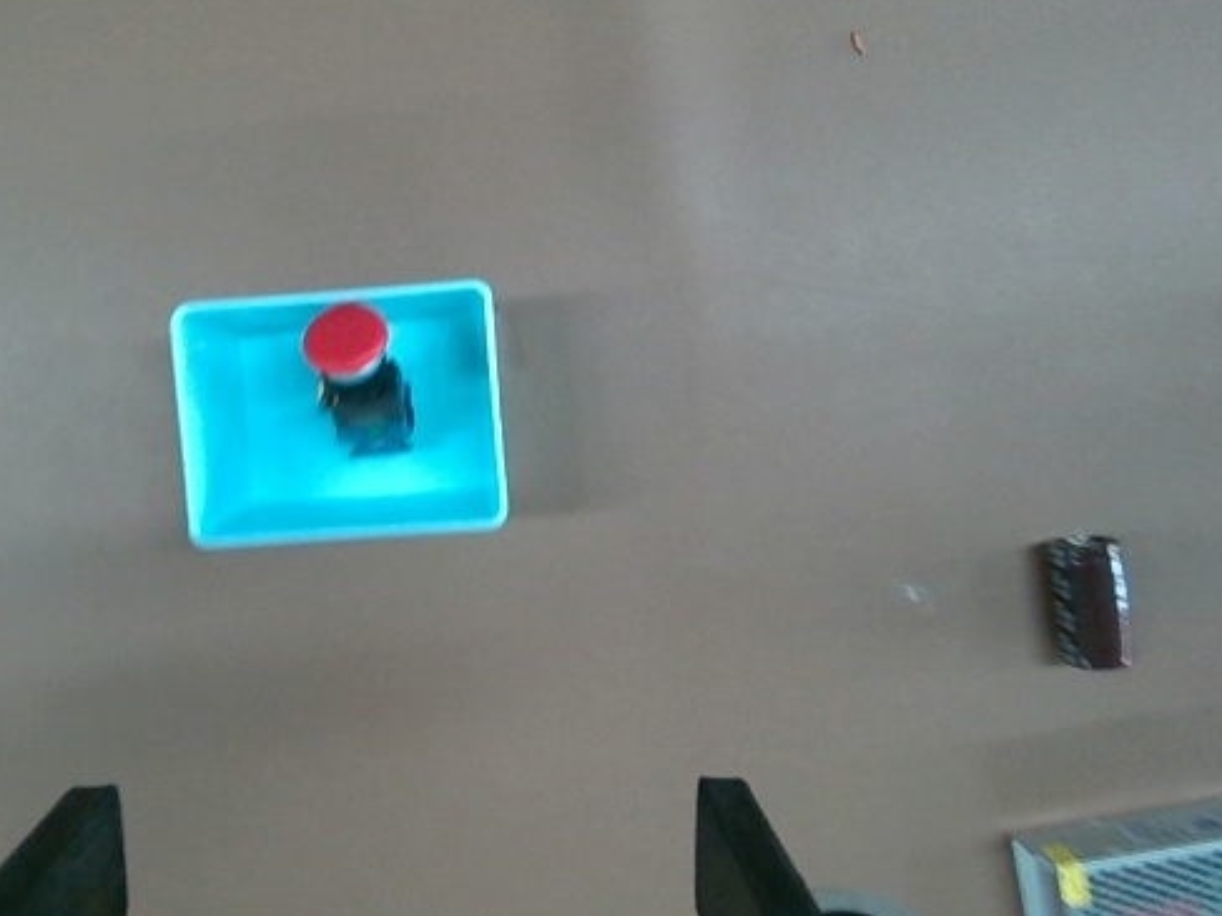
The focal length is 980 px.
How wide is the button where the fingers would close on it, in cm? Digits only.
=> 3.6
which one is more distant the button or the box
=> box
